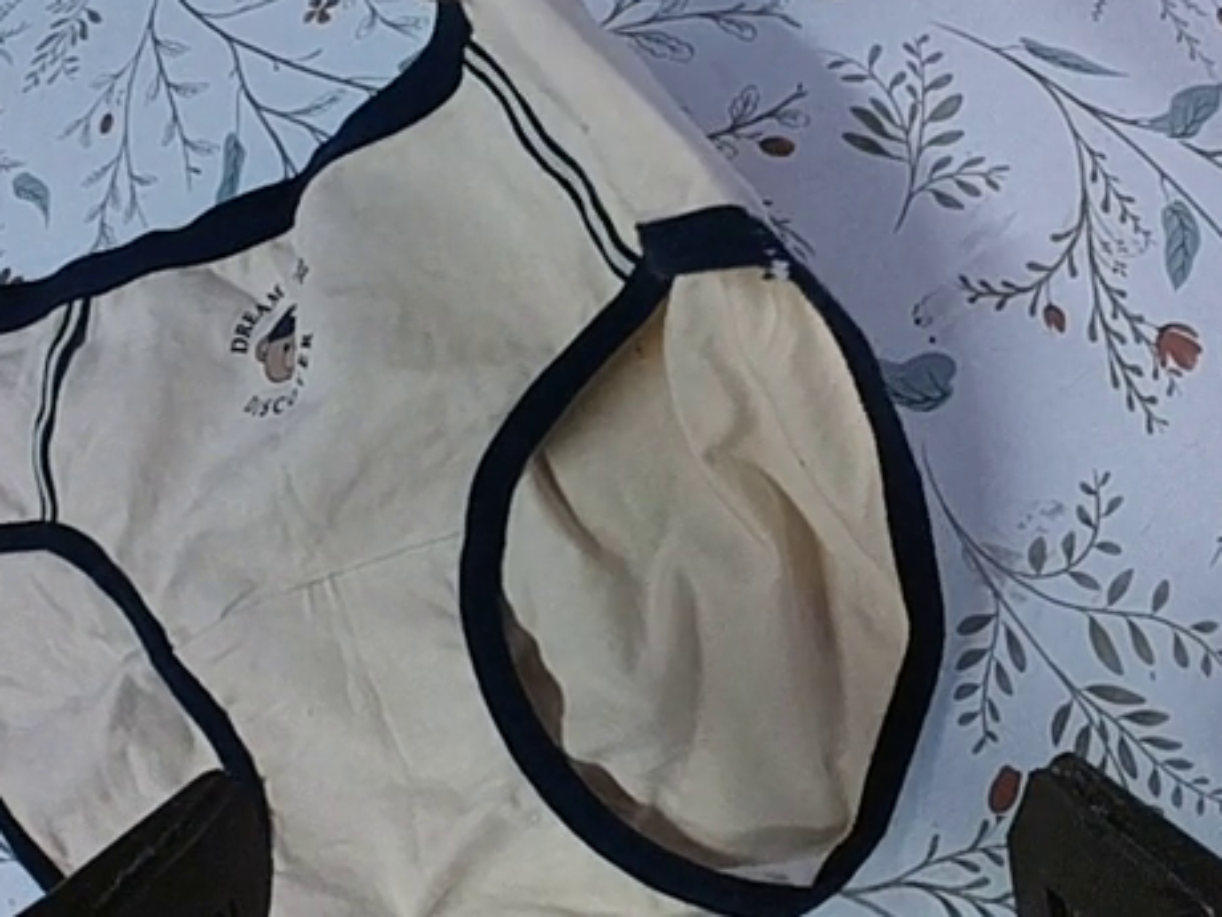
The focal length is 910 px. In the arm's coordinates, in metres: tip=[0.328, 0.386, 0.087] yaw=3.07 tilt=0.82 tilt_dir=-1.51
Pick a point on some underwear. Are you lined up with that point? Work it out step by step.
Underwear: at (450, 490)
Spot straight below the gripper: (697, 769)
Error right in the picture ≈ -0.050 m
Error up in the picture ≈ 0.059 m
Picture right, in the arm's axes = (cos(yaw), sin(yaw)) = (cos(3.07), sin(3.07)) = (-0.997, 0.072)
Picture up, in the arm's axes = (-sin(yaw), cos(yaw)) = (-0.072, -0.997)
Move = error right · picture right + error up · picture up = -0.050 · (-0.997, 0.072) + 0.059 · (-0.072, -0.997) = (0.046, -0.062) m
New position = tip + move = (0.328, 0.386) + (0.046, -0.062) = (0.374, 0.324) m
Distance to move = √(0.046² + (-0.062)²) = 0.077 m
Lined up (within 0.02 m)? 0.077 ≥ 0.02, so no
